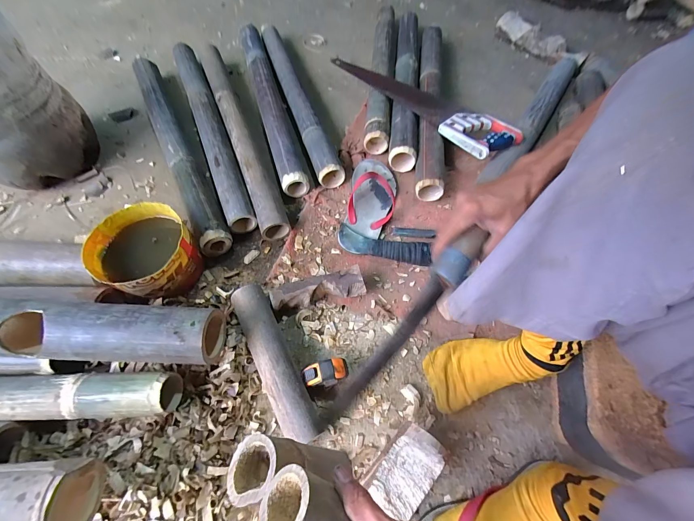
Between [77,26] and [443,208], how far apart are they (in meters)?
1.257

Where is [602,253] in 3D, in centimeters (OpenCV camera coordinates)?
(17.3, -0.5, 20.5)

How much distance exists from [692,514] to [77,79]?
1345 mm

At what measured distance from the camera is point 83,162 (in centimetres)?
65.4

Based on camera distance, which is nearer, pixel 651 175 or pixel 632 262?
pixel 651 175

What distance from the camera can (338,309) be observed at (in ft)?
1.776

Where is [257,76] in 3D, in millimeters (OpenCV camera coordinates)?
(-233, -476, 785)

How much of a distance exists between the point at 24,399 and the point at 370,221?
1.880ft

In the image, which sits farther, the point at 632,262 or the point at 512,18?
the point at 512,18

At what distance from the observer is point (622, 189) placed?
170 mm

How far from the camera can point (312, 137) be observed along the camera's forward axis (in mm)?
656

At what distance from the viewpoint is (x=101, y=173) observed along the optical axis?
0.667m

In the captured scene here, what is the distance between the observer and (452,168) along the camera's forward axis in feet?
2.221

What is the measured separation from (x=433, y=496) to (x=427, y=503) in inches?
0.46

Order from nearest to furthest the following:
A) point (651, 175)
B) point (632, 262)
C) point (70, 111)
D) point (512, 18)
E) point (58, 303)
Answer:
point (651, 175) < point (632, 262) < point (58, 303) < point (70, 111) < point (512, 18)

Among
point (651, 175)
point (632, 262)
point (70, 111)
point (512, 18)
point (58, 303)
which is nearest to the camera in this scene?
point (651, 175)

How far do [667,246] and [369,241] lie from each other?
0.423 m

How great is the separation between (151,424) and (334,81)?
34.07 inches

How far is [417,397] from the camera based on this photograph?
18.44 inches

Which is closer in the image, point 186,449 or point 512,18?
point 186,449

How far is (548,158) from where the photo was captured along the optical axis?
0.332 metres

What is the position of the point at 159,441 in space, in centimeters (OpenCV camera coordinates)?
(-26.1, 25.1, 42.1)

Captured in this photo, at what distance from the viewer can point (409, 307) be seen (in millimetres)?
537
